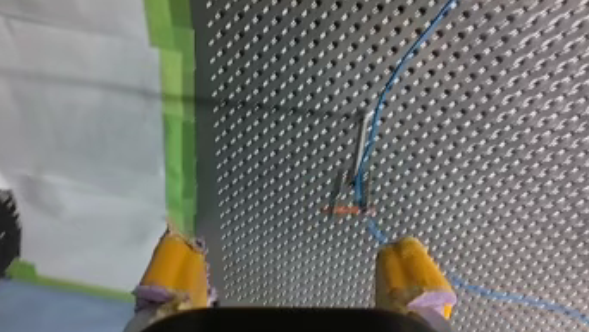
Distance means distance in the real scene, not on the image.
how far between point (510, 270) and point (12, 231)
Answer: about 28.5 inches
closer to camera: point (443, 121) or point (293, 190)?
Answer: point (443, 121)
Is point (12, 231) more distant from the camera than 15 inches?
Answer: yes
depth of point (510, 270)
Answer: about 25.9 inches
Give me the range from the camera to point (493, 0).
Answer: about 19.0 inches
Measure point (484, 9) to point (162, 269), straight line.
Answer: about 18.1 inches
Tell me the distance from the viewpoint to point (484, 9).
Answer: about 19.2 inches
